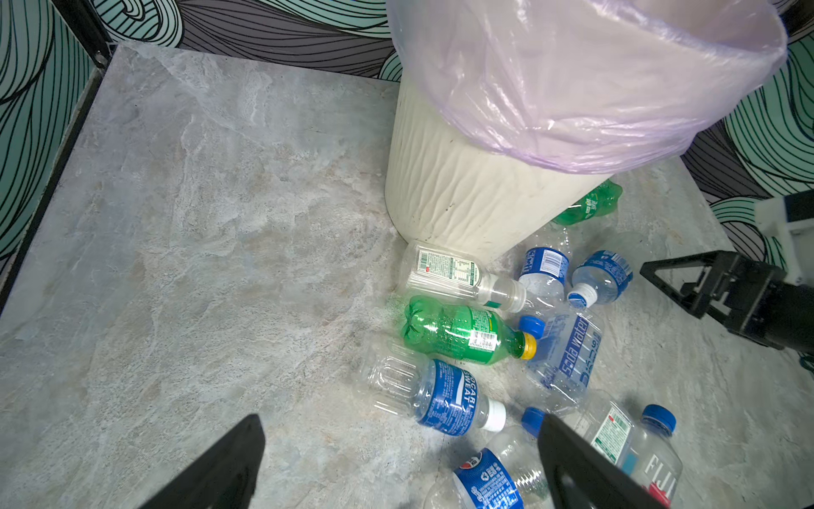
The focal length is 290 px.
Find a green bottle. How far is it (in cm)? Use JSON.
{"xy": [462, 333], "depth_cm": 31.4}
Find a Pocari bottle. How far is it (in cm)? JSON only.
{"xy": [413, 386], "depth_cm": 27.9}
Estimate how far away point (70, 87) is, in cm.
41.5
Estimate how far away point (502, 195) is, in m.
0.258
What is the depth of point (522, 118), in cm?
18.8
